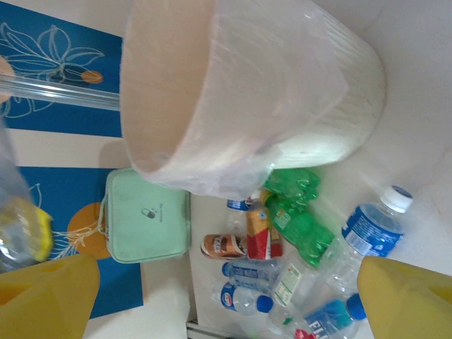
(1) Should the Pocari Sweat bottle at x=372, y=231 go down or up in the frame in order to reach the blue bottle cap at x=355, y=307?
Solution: Down.
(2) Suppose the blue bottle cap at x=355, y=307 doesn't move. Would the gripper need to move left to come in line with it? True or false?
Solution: False.
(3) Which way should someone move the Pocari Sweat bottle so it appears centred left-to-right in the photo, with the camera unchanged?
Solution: Left.
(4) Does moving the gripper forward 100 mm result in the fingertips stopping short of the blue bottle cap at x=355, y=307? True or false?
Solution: True.
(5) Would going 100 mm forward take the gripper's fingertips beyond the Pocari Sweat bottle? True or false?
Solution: False.
